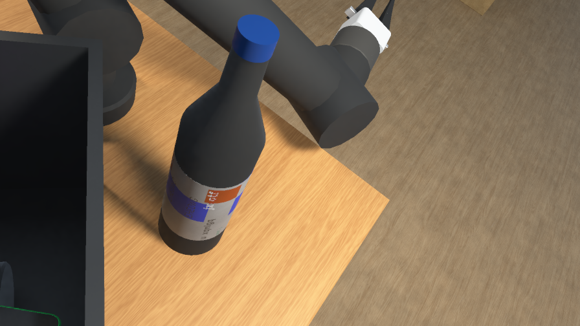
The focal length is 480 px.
how far is it pixel (270, 244) to the bottle at (218, 145)
[A] 44.4 centimeters
[B] 22.8 centimeters
[C] 86.4 centimeters
B
Hey, which is nearer the camera, pixel (95, 279) or pixel (358, 72)?
[A] pixel (358, 72)
[B] pixel (95, 279)
B
From this vantage point, how far off is pixel (496, 54)?
[A] 468.1 centimeters
[B] 228.5 centimeters
B
Given pixel (489, 319) and the bottle at (218, 145), return the one farther from the camera.
[A] pixel (489, 319)
[B] the bottle at (218, 145)
A
